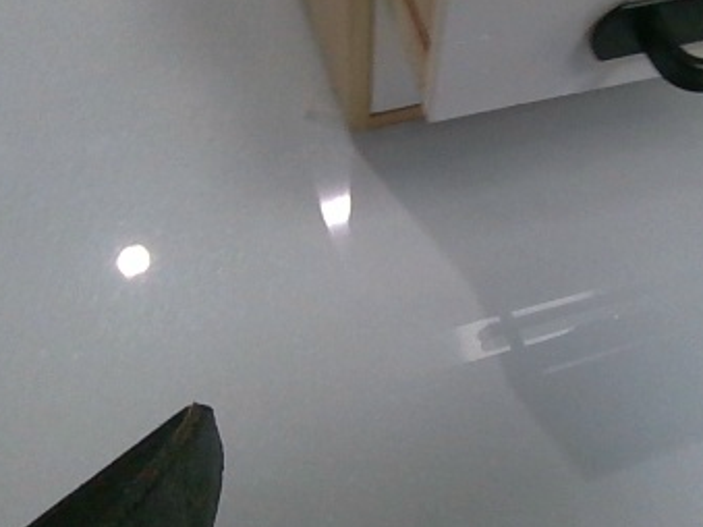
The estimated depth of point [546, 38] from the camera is 29.6 cm.
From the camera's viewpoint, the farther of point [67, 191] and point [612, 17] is point [67, 191].
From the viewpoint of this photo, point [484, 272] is 43.7 cm away.
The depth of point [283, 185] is 45.9 cm.
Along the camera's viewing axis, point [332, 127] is 47.8 cm out.
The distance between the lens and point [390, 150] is 47.2 cm.
